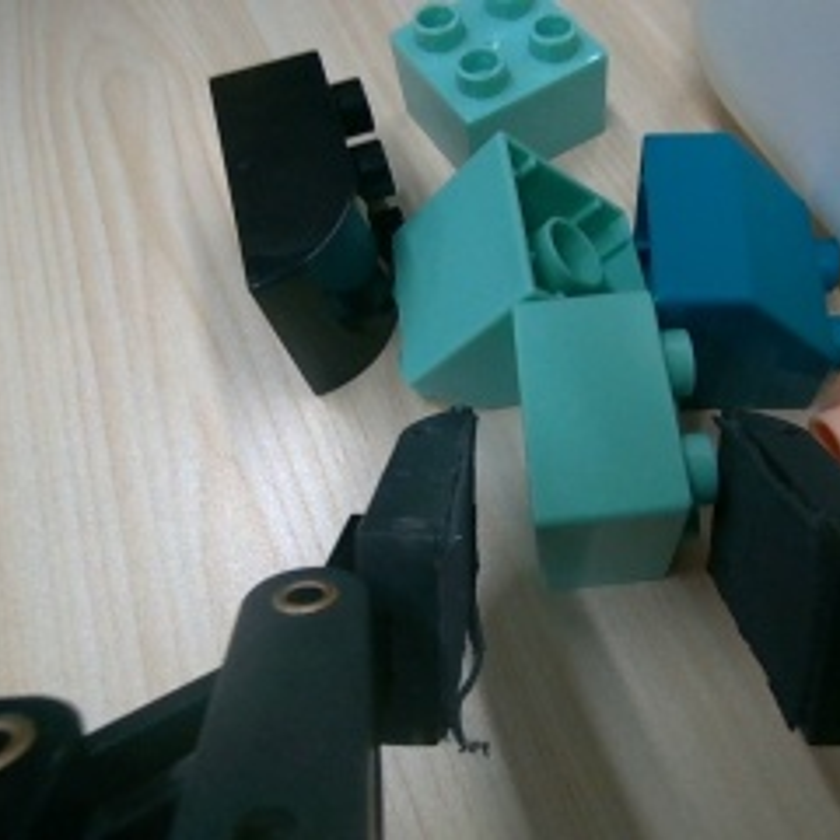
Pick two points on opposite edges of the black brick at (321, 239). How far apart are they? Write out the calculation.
True size ≈ 5.5 cm
Edges: (276, 59), (355, 375)
Apparent size = √((355 − 276)² + (375 − 59)²) = 326 px
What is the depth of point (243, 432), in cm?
13.3
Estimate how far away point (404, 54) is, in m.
0.15
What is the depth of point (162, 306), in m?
0.15
